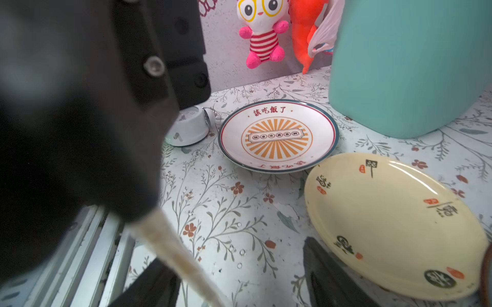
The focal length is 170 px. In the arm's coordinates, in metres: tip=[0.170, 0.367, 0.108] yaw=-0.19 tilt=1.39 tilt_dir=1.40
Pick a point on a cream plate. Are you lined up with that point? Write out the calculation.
Cream plate: at (386, 217)
Spot straight below the gripper: (258, 302)
Offset right in the picture: about 0.144 m
Offset up in the picture: about 0.063 m
Picture right, in the arm's axes = (cos(yaw), sin(yaw)) = (cos(-0.19), sin(-0.19)) = (0.982, -0.189)
Picture up, in the arm's axes = (-sin(yaw), cos(yaw)) = (0.189, 0.982)
Move = offset right * picture right + offset up * picture up = 0.144 * (0.982, -0.189) + 0.063 * (0.189, 0.982) = (0.153, 0.035) m
New position = tip + move = (0.170, 0.367) + (0.153, 0.035) = (0.323, 0.402) m
Length of the move = sqrt(0.153^2 + 0.035^2) = 0.157 m
Lined up (within 0.02 m)? 0.157 >= 0.02, so no
